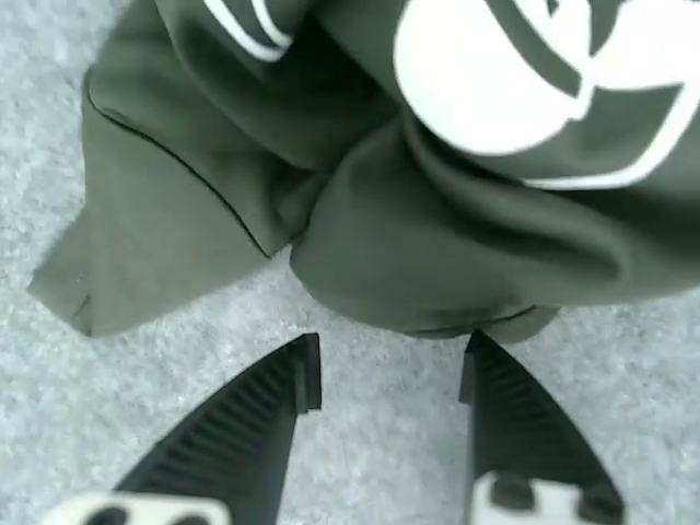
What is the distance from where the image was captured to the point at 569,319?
0.176 meters

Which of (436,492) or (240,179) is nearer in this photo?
(240,179)

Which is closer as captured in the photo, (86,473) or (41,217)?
(41,217)

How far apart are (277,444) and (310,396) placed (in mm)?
23

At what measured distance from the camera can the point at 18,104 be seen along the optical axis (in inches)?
6.51

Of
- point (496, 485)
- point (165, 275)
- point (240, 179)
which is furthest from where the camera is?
point (165, 275)

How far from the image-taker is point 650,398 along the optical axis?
18.3 cm

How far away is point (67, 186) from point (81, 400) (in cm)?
8.5

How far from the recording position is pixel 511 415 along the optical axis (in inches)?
3.81

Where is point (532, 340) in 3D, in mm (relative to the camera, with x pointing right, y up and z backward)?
(67, -28, -179)

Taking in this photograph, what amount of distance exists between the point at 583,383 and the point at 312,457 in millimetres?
108

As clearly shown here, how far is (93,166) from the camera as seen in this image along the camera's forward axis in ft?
0.503

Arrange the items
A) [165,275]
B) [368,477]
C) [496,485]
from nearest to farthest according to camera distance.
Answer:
[496,485], [165,275], [368,477]

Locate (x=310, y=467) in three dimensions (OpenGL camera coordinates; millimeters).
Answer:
(-15, -82, -201)

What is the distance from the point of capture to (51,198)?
174 millimetres

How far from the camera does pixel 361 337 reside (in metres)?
0.183

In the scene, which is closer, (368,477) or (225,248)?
(225,248)

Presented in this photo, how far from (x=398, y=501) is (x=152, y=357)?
4.51 inches

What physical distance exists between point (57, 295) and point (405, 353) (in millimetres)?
130

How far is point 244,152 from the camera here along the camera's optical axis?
0.148m

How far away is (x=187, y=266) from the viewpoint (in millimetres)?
170

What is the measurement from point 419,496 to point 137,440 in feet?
0.382

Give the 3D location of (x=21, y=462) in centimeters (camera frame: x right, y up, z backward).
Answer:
(-13.7, -8.3, -20.7)
